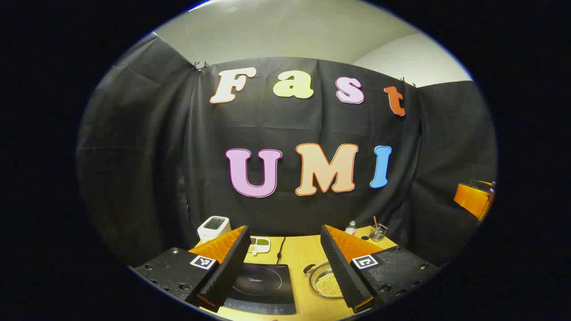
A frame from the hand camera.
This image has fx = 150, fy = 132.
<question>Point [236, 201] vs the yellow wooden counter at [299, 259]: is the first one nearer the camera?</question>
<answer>Nope.</answer>
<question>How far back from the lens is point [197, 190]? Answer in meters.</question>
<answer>0.724 m or so.</answer>
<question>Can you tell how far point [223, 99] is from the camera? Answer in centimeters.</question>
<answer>71.9 cm, roughly.</answer>
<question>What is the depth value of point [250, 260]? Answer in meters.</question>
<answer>The camera is 0.506 m from point [250, 260].</answer>
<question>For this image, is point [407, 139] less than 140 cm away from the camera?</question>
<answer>Yep.</answer>
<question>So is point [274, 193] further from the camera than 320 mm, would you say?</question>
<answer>Yep.</answer>
